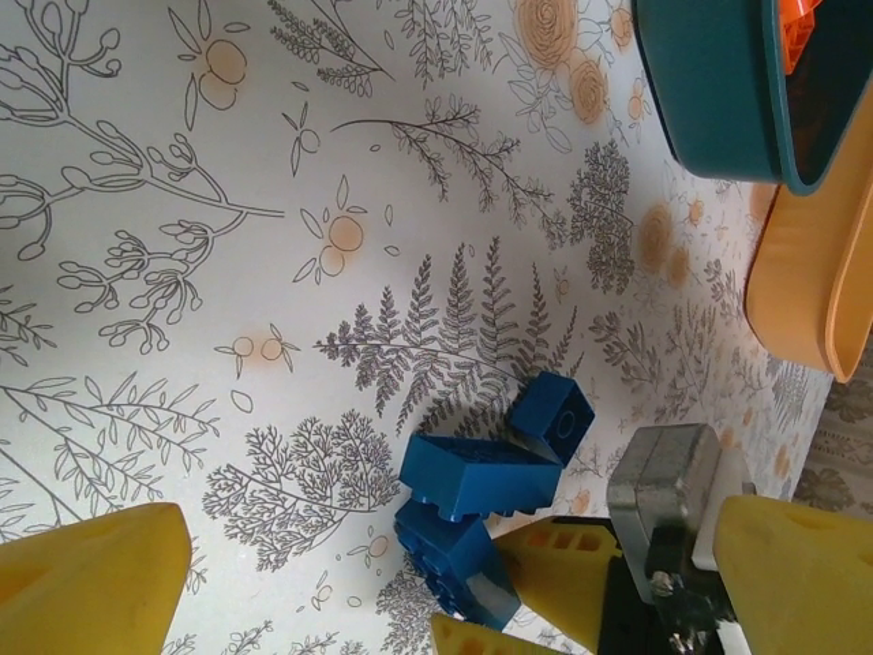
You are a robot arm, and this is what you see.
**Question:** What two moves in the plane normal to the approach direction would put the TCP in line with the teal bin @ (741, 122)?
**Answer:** 0.141 metres to the right, then 0.051 metres up

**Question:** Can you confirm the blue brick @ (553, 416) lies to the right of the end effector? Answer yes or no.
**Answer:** yes

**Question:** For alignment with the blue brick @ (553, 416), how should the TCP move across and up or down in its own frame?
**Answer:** 0.047 metres to the right, then 0.064 metres down

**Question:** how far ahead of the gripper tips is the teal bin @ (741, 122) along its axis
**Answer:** 0.200 metres

